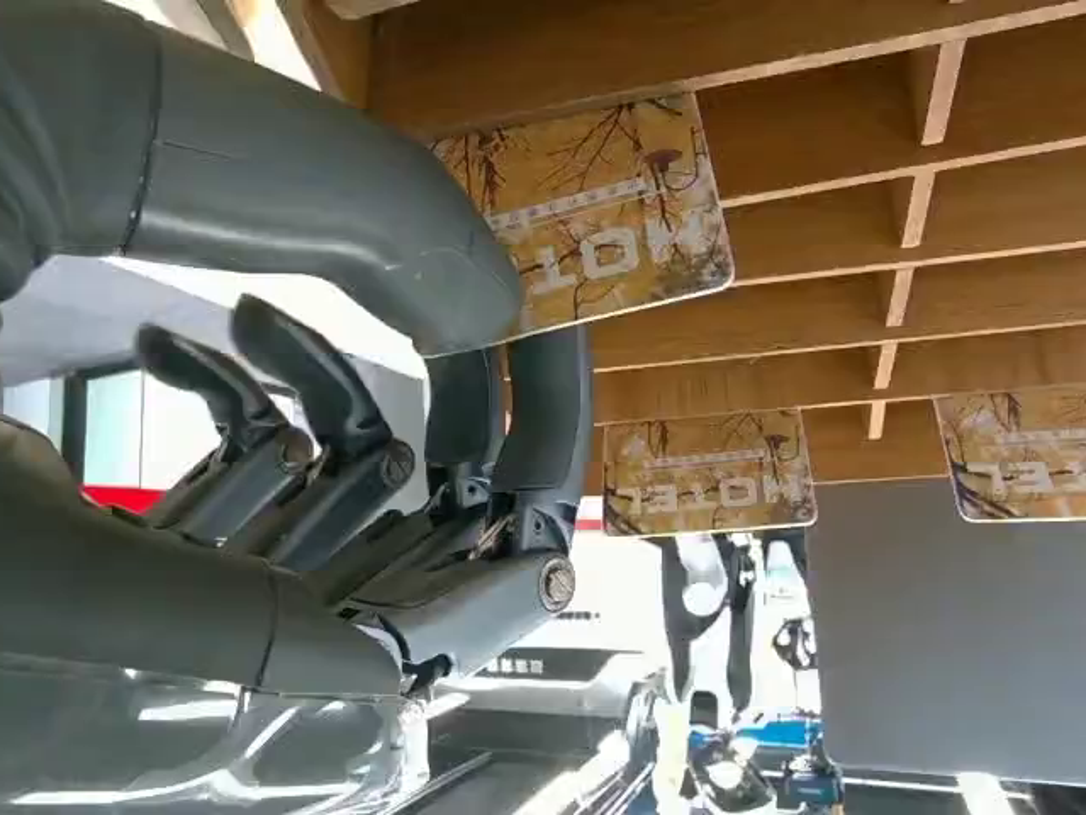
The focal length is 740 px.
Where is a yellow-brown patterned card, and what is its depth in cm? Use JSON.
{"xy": [703, 474], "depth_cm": 19.0}
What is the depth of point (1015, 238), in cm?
15.3
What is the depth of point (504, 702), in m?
7.27
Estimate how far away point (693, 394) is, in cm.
19.9
